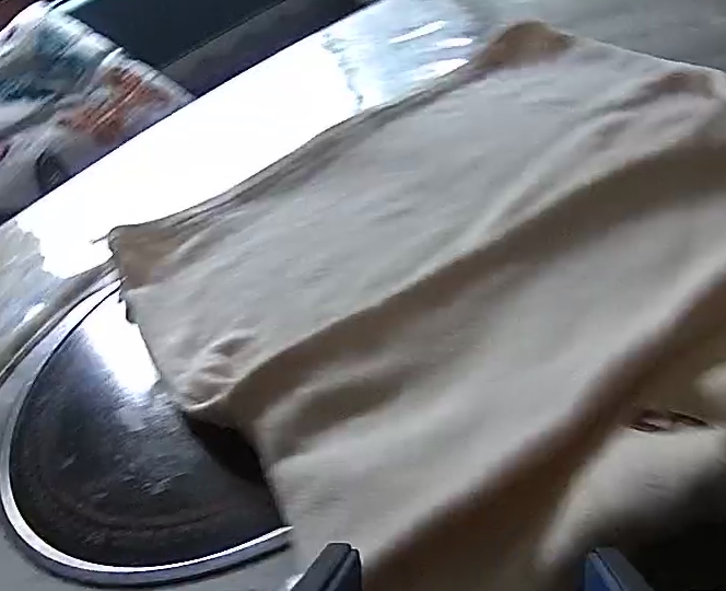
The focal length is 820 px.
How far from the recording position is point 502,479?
0.186 metres

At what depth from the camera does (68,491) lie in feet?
0.953

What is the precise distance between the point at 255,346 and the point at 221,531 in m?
0.086

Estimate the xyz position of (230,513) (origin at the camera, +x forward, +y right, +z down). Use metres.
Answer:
(0.249, -0.043, 0.068)

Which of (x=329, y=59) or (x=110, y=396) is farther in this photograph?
(x=329, y=59)

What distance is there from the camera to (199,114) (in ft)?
1.992

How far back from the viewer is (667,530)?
16.3 centimetres

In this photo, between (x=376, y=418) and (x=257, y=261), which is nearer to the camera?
(x=376, y=418)

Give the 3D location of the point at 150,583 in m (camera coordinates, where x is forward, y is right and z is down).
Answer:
(0.235, -0.068, 0.087)

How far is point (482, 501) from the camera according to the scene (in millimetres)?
184

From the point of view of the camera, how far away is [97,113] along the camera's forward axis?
1531 mm

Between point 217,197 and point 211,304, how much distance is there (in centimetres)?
9.9

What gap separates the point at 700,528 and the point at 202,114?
51.3 centimetres

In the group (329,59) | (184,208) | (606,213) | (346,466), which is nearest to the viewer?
(346,466)

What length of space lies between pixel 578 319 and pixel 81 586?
0.182m

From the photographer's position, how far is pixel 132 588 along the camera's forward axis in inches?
9.30

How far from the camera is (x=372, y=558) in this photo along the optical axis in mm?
178

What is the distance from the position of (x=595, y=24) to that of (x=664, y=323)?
336mm

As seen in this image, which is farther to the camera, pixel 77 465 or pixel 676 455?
pixel 77 465

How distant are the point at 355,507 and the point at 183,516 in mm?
83

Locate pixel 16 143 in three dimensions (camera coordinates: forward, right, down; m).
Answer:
(1.455, -0.672, -0.298)

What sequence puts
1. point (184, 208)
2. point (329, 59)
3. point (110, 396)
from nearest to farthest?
point (110, 396) → point (184, 208) → point (329, 59)

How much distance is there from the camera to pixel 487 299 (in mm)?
261
